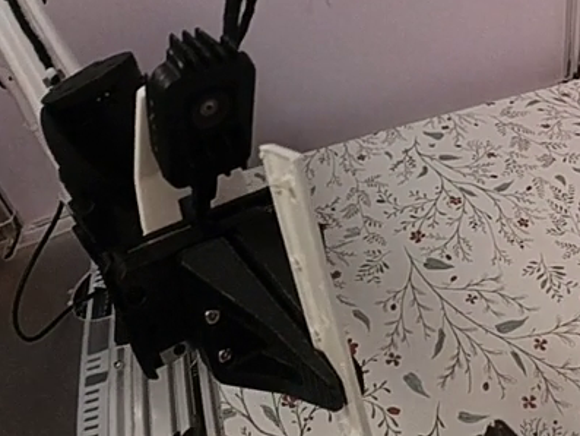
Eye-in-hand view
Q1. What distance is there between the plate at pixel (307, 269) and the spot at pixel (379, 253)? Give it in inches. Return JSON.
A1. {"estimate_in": 16.7}

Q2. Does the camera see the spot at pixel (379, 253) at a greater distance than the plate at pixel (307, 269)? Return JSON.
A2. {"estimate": true}

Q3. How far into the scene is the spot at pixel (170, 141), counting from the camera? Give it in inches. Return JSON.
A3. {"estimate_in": 6.6}

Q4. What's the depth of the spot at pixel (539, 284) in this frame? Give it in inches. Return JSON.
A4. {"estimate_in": 18.2}

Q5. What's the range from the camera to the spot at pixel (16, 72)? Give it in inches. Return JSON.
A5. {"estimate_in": 12.3}

